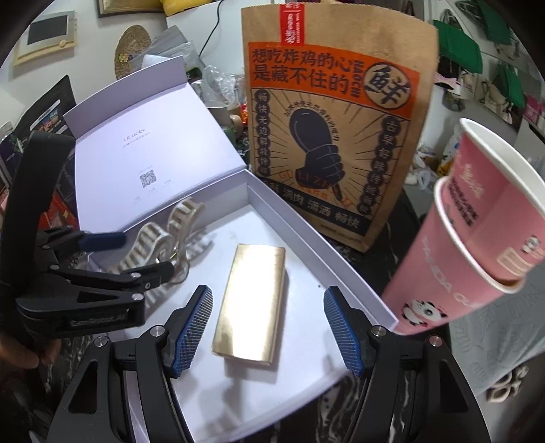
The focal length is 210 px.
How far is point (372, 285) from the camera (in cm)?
19.6
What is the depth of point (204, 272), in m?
0.219
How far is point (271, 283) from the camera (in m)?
0.164
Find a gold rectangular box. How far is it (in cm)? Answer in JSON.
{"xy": [247, 326], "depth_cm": 14.3}
